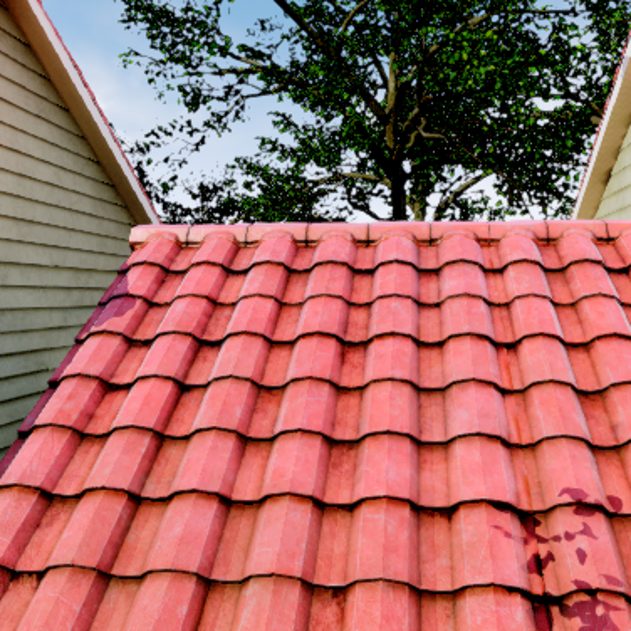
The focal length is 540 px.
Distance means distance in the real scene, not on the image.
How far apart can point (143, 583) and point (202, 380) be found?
4.43 ft

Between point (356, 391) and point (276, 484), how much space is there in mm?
851

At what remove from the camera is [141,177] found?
4295 cm

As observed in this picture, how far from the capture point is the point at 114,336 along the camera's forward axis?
4.31 m

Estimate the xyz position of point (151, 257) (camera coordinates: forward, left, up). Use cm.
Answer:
(493, 142, 52)

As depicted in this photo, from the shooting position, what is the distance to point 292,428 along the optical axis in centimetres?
343

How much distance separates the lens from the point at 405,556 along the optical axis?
2.81m

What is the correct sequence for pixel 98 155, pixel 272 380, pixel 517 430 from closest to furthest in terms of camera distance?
1. pixel 517 430
2. pixel 272 380
3. pixel 98 155

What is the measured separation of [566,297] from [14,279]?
18.9 feet

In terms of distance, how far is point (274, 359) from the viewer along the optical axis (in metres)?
4.00

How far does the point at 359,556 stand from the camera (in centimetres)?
285

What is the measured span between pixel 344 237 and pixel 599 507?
299cm

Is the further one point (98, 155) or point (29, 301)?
point (98, 155)

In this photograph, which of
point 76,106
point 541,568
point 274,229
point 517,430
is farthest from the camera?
point 76,106

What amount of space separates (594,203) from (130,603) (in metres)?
7.26

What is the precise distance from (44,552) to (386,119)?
19.1m

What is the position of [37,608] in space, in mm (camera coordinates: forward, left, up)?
(2942, 1385, -1480)

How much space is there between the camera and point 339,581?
284 centimetres

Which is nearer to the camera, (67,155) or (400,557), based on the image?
(400,557)

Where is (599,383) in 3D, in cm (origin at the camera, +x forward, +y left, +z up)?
(342, -191, -45)

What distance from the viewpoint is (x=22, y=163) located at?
21.0 feet

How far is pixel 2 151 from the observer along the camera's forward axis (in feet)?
20.0

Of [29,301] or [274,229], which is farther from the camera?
[29,301]
